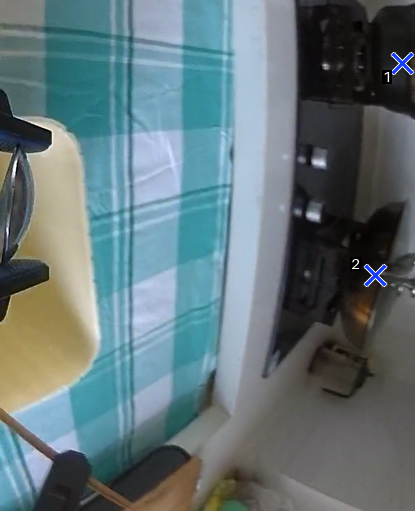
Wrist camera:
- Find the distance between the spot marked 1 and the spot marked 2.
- Around 356 mm, point to point.
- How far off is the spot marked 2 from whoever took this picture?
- It's about 615 mm away.
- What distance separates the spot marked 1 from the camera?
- It's 514 mm away.
